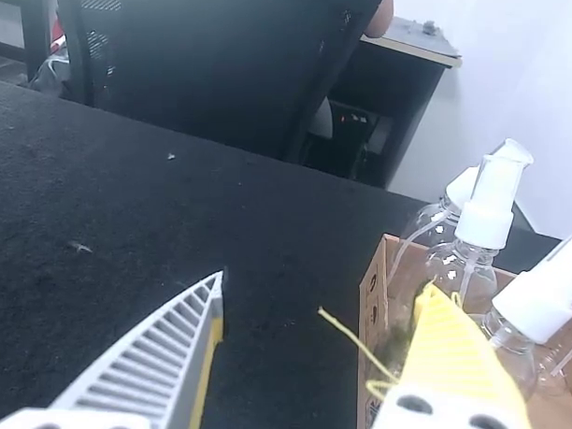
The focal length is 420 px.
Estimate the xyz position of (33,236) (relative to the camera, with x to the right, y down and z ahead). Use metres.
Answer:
(-0.185, 0.016, 0.308)

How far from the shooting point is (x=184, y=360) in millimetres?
92

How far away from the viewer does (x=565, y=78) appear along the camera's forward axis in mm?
1340

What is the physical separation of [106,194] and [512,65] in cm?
167.6

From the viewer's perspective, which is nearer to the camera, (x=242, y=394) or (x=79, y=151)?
(x=242, y=394)

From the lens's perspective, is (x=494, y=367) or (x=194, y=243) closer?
(x=494, y=367)

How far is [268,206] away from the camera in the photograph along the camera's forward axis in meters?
0.42

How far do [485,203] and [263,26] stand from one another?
571mm

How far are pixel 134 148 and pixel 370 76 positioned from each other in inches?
58.97

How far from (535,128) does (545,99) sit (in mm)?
96

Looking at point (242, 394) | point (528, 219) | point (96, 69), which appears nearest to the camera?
point (242, 394)

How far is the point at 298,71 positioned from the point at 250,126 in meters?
0.14

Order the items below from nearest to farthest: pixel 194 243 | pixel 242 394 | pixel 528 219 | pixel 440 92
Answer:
1. pixel 242 394
2. pixel 194 243
3. pixel 528 219
4. pixel 440 92

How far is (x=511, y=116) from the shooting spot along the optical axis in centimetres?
160.4

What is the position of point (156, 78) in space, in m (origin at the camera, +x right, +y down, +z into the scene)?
(-0.226, -0.236, 0.733)

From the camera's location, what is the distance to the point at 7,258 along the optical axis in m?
0.29

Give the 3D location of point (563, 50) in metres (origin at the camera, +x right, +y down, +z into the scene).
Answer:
(0.895, -0.529, 1.390)

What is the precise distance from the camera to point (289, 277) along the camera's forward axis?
1.134 ft

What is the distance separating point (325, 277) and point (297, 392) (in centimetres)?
11.1

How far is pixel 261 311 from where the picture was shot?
308 millimetres

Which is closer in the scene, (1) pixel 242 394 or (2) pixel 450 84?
(1) pixel 242 394

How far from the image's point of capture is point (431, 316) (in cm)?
11.5

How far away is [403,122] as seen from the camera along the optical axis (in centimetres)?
187.0
